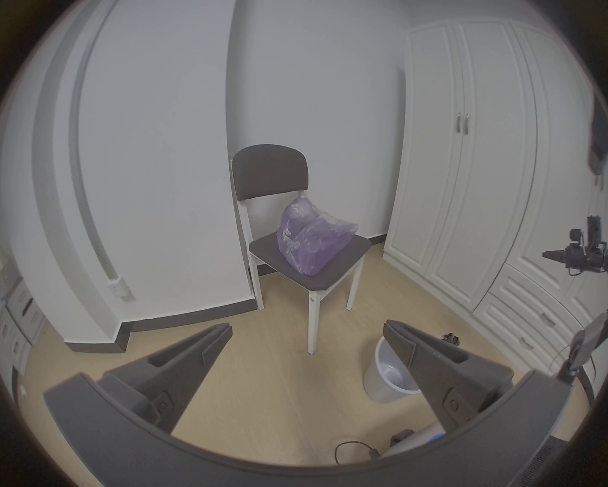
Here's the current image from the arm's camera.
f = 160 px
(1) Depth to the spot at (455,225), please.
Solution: ~71.1 centimetres.
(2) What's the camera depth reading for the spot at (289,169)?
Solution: ~68.6 centimetres.
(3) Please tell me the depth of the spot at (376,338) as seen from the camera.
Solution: ~69.5 centimetres.
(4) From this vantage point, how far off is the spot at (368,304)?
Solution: ~89.2 centimetres.
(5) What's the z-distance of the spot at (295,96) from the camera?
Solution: ~69.9 centimetres.
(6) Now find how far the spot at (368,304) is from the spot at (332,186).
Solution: ~77.8 centimetres.
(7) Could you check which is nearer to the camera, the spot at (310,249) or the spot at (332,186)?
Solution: The spot at (310,249).
